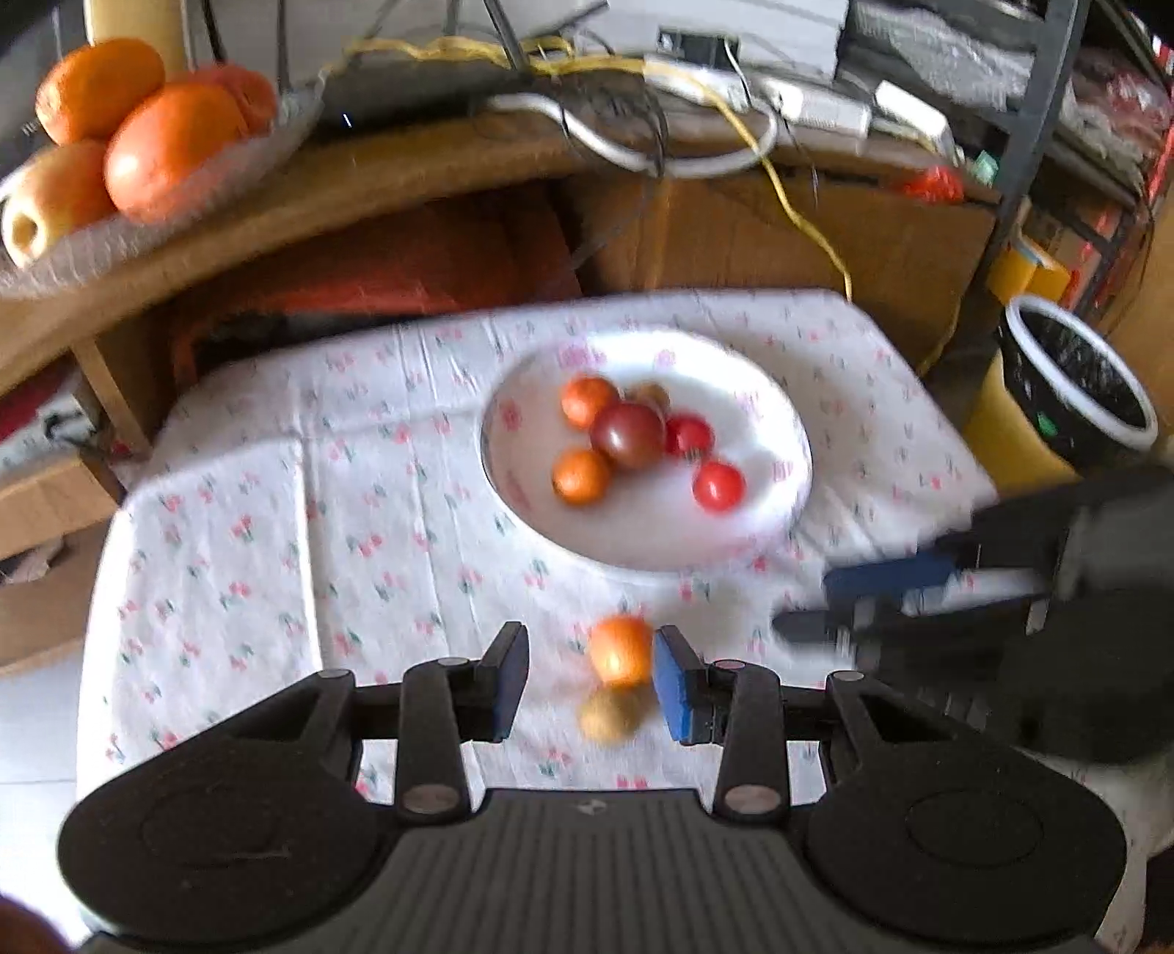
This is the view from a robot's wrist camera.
Operator: In normalised coordinates running from -1 at the right edge to +1 at the left edge, is the cherry-print cloth near x=315, y=518's horizontal coordinate positive or negative?
Robot: Positive
Operator: Laying a cloth over one half of the frame, left or right, which half leaves the part of the cherry-print cloth near x=315, y=518 covered?
Robot: Left
